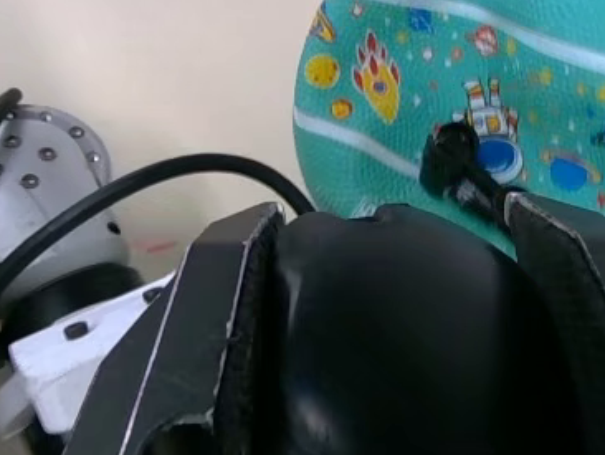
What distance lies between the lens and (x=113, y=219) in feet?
0.757

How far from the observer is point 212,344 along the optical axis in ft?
0.207

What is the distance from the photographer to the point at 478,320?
2.88 inches

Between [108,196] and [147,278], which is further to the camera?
[147,278]

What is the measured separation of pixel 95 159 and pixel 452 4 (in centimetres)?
14.0

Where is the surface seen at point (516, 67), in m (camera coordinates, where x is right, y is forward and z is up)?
(0.074, 0.216, 0.055)

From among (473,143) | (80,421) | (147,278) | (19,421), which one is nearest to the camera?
(80,421)

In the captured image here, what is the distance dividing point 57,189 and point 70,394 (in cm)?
8.2

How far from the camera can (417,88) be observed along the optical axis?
0.237m

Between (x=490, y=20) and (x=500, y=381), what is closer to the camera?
(x=500, y=381)

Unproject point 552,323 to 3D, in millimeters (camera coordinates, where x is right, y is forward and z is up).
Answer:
(30, 77, -11)

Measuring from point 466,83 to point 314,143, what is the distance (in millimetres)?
62

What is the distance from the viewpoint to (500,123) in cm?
22.6

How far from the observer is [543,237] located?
0.261 feet

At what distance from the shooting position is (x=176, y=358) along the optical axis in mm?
63

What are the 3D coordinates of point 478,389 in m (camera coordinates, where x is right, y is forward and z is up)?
(0.019, 0.068, -0.017)

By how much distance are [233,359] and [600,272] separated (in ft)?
0.127

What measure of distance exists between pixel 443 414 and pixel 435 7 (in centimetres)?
19.2

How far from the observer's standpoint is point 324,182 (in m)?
0.251

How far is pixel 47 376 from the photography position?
0.550 ft

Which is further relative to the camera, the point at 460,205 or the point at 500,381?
the point at 460,205

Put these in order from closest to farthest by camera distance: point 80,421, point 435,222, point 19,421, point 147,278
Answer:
point 80,421 < point 435,222 < point 19,421 < point 147,278
